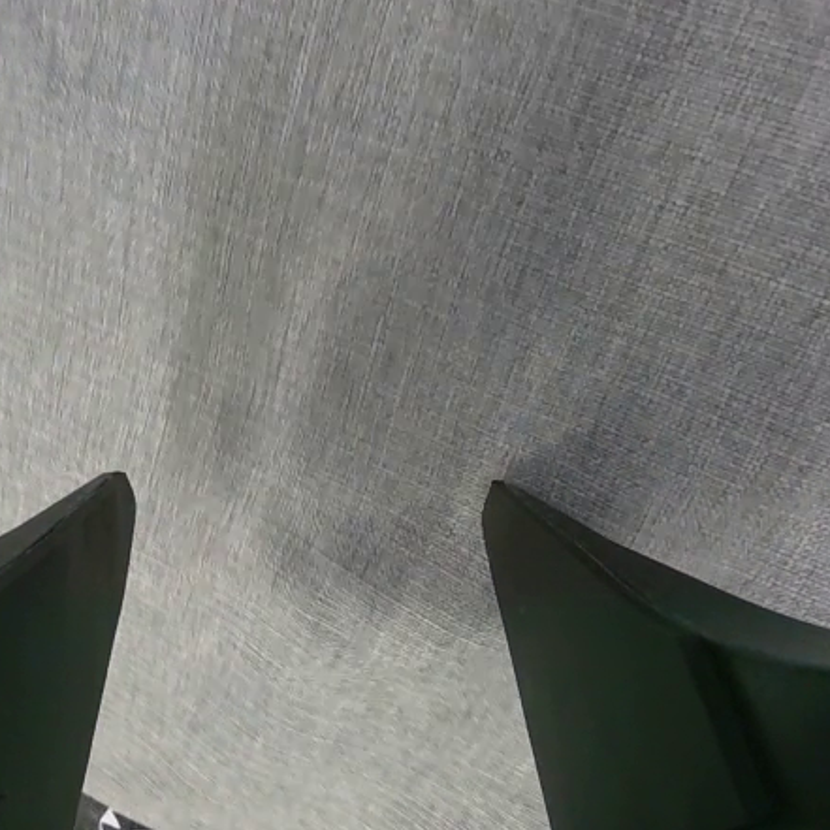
> State the distance between the gripper fingertips and the grey cloth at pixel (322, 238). (Unit: millimetres) Just the number.
53
